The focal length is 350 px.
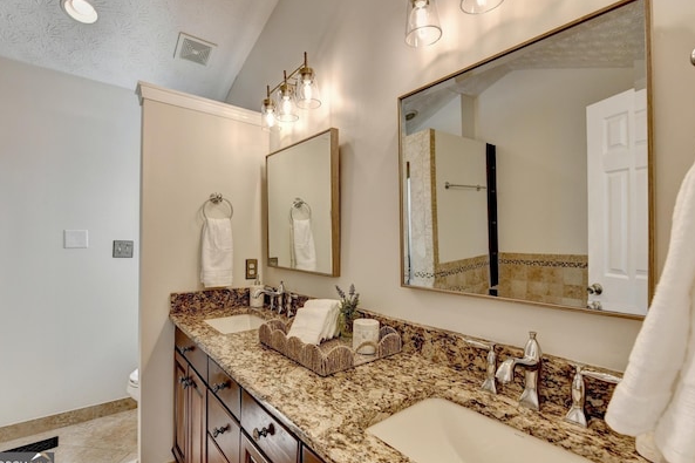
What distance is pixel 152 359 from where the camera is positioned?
1.81 metres

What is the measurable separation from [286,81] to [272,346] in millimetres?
1255

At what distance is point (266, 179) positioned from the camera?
7.11 ft

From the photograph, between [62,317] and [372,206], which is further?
[62,317]

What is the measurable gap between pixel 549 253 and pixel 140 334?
1890 mm

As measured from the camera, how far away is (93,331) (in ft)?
8.06

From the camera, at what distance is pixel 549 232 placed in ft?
2.87

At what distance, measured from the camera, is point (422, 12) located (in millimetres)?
1010

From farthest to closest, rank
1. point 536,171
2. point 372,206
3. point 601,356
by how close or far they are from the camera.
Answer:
point 372,206 → point 536,171 → point 601,356

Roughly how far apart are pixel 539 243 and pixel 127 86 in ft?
9.52

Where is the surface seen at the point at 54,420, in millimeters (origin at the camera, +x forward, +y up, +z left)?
(2324, -1234, 1916)

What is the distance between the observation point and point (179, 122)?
74.0 inches

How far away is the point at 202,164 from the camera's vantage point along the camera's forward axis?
196 cm

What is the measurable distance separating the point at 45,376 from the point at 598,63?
3.27 metres

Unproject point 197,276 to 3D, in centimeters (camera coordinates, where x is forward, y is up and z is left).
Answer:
(196, -25, 84)

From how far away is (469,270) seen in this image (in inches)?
41.1

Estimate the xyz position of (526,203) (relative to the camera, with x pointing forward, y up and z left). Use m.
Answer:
(0.92, 0.08, -0.49)

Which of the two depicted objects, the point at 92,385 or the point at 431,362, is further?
the point at 92,385

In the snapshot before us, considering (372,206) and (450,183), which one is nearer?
(450,183)

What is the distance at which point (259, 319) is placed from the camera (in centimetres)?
184

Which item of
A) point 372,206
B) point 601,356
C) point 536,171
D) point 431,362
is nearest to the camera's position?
point 601,356

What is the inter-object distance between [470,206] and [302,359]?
2.28 ft

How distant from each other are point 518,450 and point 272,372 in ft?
2.17
